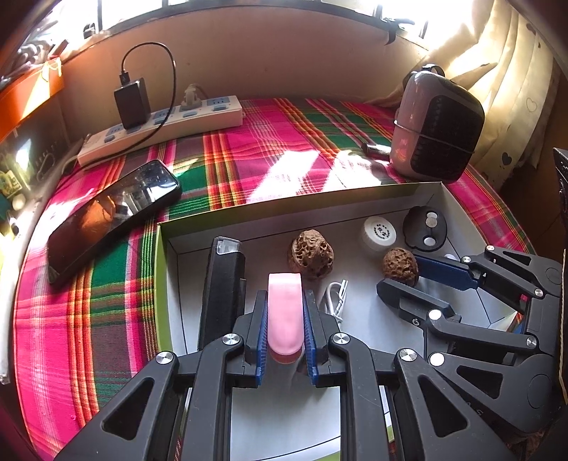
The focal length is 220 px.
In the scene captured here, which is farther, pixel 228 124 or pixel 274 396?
pixel 228 124

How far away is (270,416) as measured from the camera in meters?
0.089

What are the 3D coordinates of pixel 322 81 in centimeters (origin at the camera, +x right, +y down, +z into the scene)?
(7.8, -32.4, 35.1)

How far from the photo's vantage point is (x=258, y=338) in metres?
0.079

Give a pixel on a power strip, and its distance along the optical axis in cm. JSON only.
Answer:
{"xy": [163, 127], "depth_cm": 22.1}

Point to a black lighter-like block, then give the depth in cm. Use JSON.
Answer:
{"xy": [223, 283], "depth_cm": 10.5}

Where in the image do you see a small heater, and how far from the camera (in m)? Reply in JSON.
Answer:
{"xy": [438, 127], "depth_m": 0.159}

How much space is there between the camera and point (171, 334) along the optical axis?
92mm

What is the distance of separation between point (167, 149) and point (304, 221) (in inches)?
7.82

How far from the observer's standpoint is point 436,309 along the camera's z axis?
0.299 ft

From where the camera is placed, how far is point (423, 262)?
0.441 ft

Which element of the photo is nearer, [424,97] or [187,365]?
[187,365]

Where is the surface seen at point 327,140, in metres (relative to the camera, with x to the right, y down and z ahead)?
(0.055, -0.127, 0.254)

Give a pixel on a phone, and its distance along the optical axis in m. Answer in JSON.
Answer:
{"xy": [110, 212], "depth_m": 0.147}

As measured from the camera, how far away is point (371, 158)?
0.761ft

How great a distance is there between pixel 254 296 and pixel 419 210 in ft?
0.505

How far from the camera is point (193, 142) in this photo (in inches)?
9.11

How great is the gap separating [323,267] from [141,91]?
30.4 centimetres

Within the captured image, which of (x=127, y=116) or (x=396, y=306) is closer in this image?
(x=396, y=306)

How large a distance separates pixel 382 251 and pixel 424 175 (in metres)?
0.133

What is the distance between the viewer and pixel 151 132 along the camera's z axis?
0.718 ft
